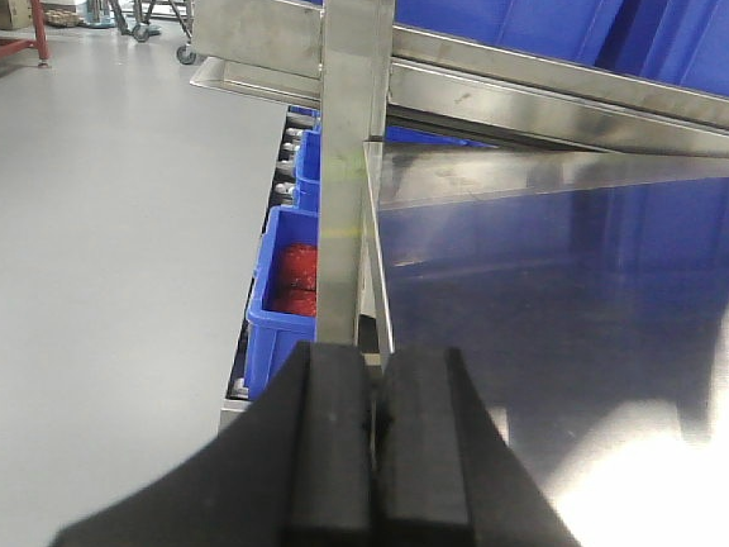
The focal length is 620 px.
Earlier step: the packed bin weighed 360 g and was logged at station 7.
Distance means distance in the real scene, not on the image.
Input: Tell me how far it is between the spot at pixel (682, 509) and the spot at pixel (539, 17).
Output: Straight line: 603mm.
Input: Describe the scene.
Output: A black gripper points towards a shiny metal work surface with an upright post beside it. Blue bins sit low behind the post, and one holds red items. A plain grey floor stretches out on the left, with wheels and a red frame in the background.
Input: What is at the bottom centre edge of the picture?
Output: Gripper
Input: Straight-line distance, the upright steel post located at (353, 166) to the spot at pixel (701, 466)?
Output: Looks like 433mm.
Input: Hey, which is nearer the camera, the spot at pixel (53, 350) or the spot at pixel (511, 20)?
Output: The spot at pixel (511, 20) is nearer.
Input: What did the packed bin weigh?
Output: 360 g
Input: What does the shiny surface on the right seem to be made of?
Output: Stainless steel
